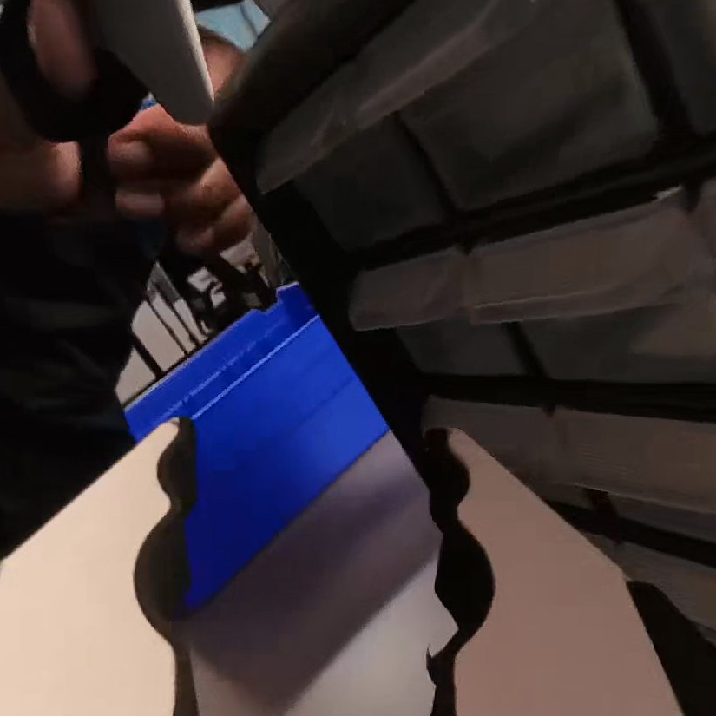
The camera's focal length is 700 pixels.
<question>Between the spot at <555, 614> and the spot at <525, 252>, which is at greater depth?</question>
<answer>spot at <525, 252></answer>
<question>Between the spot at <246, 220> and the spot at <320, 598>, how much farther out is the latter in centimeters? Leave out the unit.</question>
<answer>10.2</answer>
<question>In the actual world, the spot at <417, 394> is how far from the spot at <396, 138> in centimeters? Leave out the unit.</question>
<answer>9.0</answer>
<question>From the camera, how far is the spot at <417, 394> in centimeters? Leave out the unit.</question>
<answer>23.8</answer>
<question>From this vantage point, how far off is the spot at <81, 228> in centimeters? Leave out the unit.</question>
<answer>26.1</answer>
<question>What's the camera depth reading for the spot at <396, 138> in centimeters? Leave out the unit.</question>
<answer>17.3</answer>
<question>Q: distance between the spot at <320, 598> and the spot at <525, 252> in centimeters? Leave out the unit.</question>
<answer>26.6</answer>
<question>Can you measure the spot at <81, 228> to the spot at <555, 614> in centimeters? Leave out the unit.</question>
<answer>22.9</answer>
